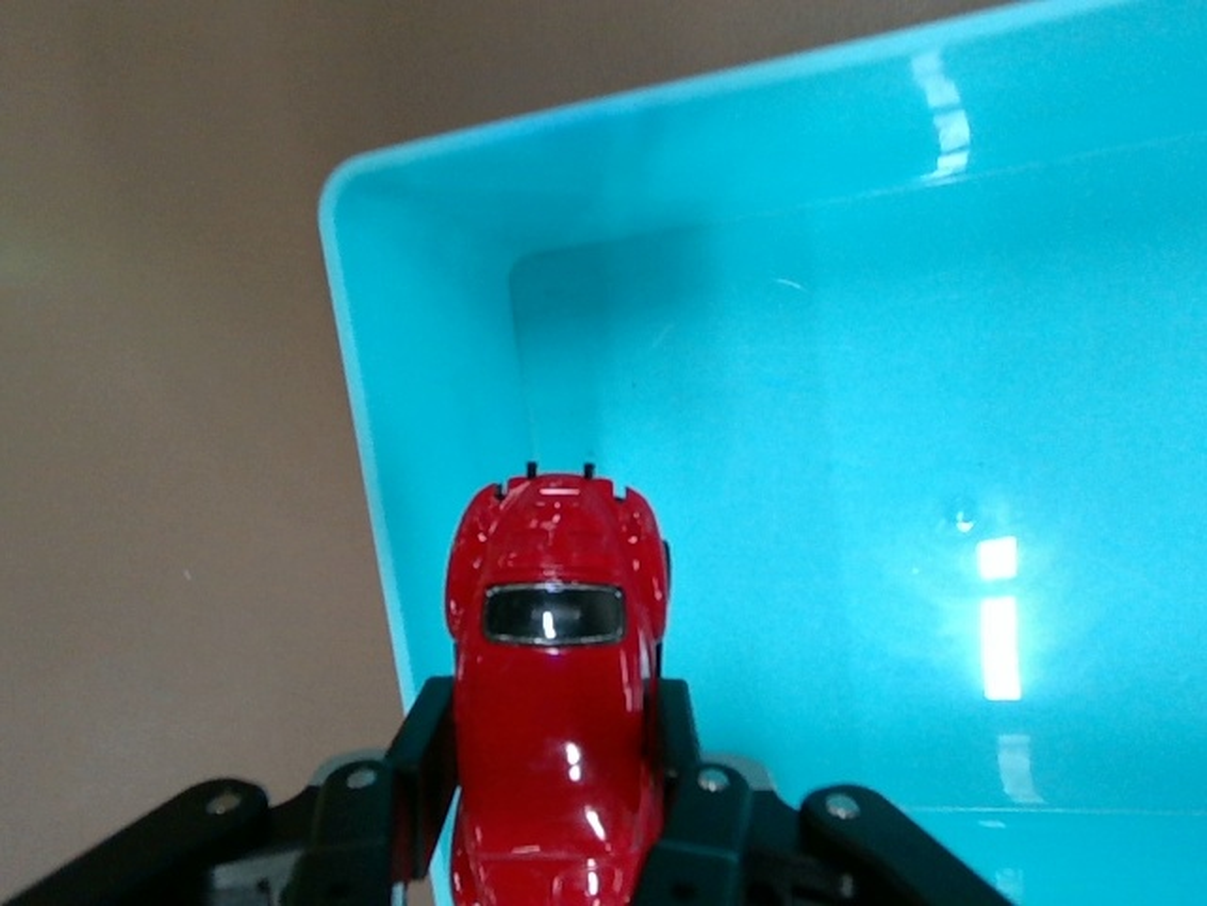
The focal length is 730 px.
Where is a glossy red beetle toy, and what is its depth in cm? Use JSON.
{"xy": [559, 570], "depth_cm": 13.5}
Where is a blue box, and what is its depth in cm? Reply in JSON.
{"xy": [860, 301], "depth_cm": 24.8}
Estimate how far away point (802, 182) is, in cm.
22.7
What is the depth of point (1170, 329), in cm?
22.8
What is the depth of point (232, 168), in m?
0.29
